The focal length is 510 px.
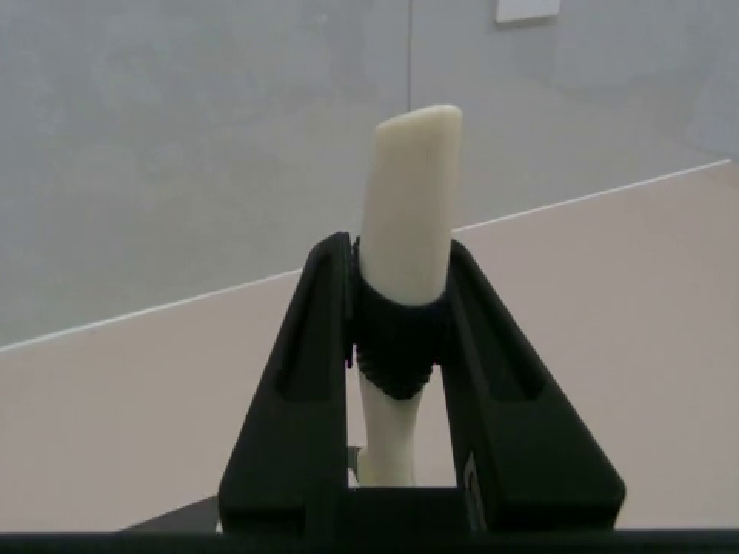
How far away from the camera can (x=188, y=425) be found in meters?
0.485

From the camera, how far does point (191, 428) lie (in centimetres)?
48.1

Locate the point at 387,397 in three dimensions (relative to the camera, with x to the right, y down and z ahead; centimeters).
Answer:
(0.4, 2.8, 11.5)

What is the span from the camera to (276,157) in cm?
58.0

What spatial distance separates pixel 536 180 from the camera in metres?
0.740

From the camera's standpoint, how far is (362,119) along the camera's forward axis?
59.2cm

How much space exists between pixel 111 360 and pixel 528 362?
0.571 meters

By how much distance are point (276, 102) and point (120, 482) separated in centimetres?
40.6

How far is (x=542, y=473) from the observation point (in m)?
0.066

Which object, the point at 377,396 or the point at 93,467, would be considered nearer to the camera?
the point at 377,396

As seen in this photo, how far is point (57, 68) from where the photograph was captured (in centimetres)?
44.6

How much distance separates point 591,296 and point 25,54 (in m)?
0.654

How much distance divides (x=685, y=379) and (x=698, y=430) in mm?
67

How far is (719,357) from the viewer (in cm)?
55.9

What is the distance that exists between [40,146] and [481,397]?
1.759 feet

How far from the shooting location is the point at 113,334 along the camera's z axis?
1.910 ft

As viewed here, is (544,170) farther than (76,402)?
Yes

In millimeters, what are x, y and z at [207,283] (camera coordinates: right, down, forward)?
(-204, 9, 625)

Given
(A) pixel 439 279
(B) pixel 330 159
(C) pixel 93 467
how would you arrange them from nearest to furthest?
(A) pixel 439 279
(C) pixel 93 467
(B) pixel 330 159

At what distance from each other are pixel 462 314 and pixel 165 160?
511 mm

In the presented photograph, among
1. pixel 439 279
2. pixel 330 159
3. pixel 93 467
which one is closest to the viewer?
pixel 439 279

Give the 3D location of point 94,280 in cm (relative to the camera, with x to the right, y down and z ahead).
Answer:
(-31.1, 0.4, 55.9)
